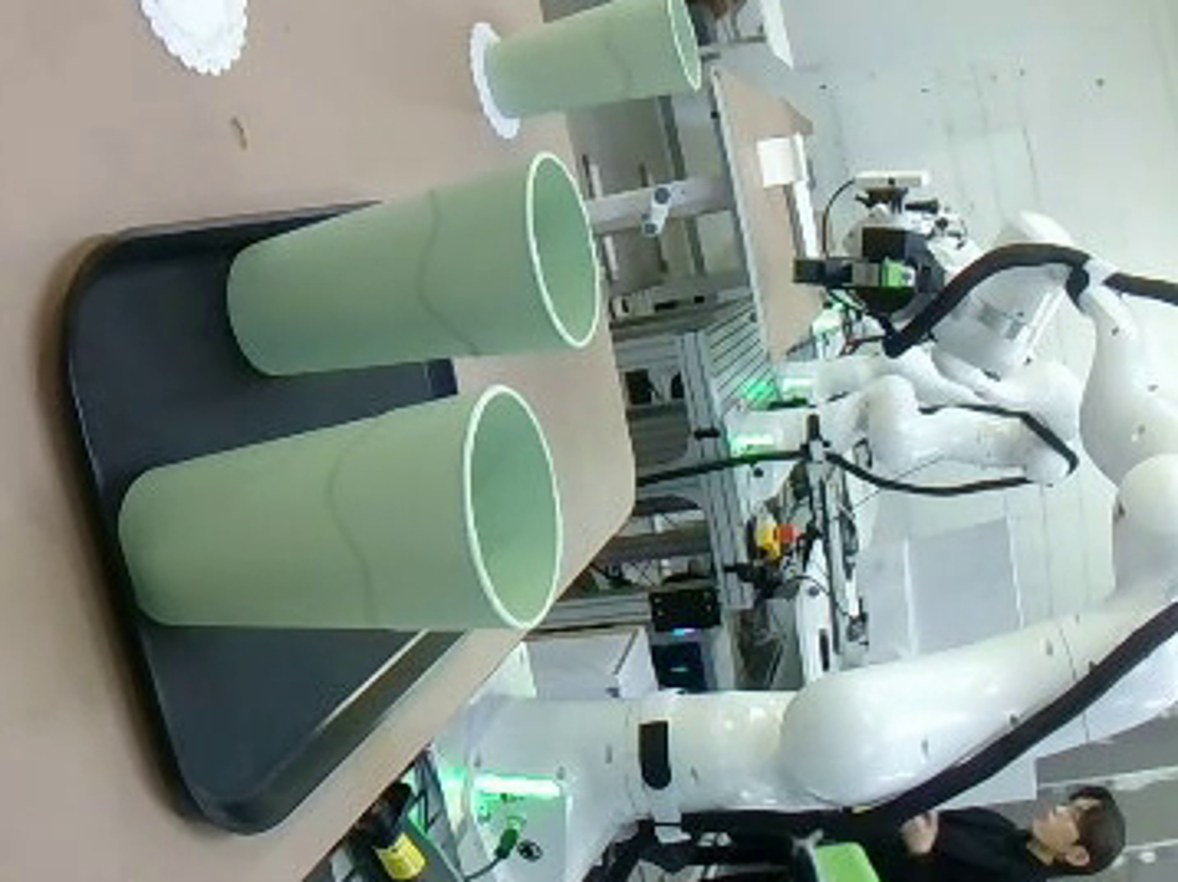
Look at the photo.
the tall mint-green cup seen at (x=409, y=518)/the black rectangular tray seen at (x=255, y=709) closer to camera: tall mint-green cup
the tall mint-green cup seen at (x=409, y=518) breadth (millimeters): 72
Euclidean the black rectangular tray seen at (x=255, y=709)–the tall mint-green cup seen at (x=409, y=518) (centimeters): 18.3
